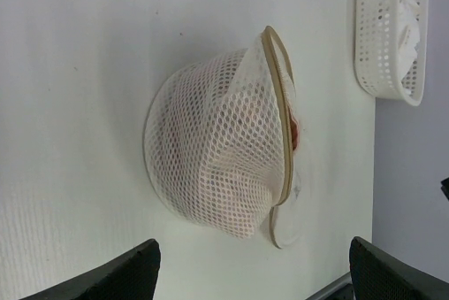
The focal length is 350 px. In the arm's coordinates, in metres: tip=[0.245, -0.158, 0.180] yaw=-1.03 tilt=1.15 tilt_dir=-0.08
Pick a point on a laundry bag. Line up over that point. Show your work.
Laundry bag: at (219, 142)
Where the gripper would land: (66, 222)
Error right in the image ≈ 0.069 m
Error up in the image ≈ 0.057 m
Image right, in the arm's axes = (cos(yaw), sin(yaw)) = (cos(-1.03), sin(-1.03)) = (0.515, -0.857)
Image up, in the arm's axes = (-sin(yaw), cos(yaw)) = (0.857, 0.515)
Move = error right * image right + error up * image up = 0.069 * (0.515, -0.857) + 0.057 * (0.857, 0.515) = (0.084, -0.030) m
Goal = tip + move = (0.245, -0.158) + (0.084, -0.030) = (0.329, -0.188) m
Length of the move = sqrt(0.084^2 + (-0.030)^2) = 0.089 m
Already lined up (within 0.02 m)? 0.089 >= 0.02, so no
